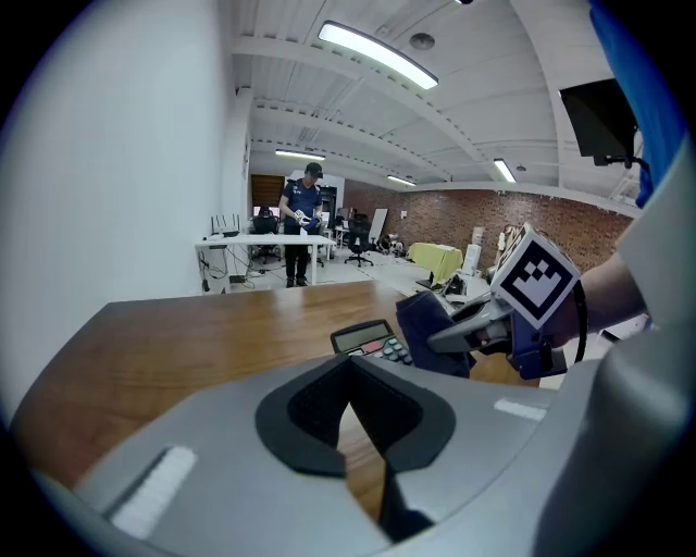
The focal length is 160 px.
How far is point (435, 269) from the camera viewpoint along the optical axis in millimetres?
2453

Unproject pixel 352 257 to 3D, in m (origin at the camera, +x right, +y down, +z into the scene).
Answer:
(0.135, -0.464, 3.926)

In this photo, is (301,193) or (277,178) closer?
(301,193)

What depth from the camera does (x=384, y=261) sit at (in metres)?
4.286

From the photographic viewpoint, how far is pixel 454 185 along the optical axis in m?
4.134

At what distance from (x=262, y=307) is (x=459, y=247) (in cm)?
529.8

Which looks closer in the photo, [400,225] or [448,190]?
[448,190]

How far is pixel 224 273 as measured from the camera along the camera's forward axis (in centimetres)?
136.4

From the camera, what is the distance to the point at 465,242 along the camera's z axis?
4069 millimetres

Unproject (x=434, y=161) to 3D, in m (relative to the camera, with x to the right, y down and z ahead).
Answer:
(2.305, -3.047, 3.519)

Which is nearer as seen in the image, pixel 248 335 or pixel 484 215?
pixel 248 335

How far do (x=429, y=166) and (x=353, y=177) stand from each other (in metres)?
2.223

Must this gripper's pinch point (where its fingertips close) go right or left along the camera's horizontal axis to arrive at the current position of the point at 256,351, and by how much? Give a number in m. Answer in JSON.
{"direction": "left", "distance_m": 0.167}

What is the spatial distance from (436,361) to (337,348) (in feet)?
0.484

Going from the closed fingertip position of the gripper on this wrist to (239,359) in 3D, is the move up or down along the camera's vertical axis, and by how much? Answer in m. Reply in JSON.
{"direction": "down", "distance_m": 0.085}

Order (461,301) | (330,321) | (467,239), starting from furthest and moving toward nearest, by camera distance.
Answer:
(467,239)
(461,301)
(330,321)

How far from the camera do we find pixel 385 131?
8.509 feet

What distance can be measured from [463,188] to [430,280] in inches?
131.06

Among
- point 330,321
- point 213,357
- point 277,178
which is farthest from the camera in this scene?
point 277,178

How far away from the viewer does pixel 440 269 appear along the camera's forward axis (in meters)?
2.369

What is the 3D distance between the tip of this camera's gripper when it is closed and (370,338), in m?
0.169

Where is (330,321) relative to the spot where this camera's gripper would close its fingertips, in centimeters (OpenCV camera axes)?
(-4.7, 5.0, 25.6)

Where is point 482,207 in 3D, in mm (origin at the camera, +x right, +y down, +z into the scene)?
(3705, -1905, 3559)

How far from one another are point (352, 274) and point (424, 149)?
11.072ft

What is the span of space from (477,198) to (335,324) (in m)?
5.425

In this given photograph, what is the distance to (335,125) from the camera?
8.043 feet

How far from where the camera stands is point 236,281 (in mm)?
2117
